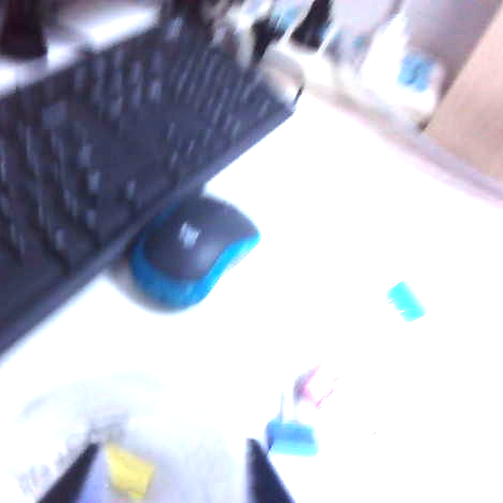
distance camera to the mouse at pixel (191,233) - 28 cm.
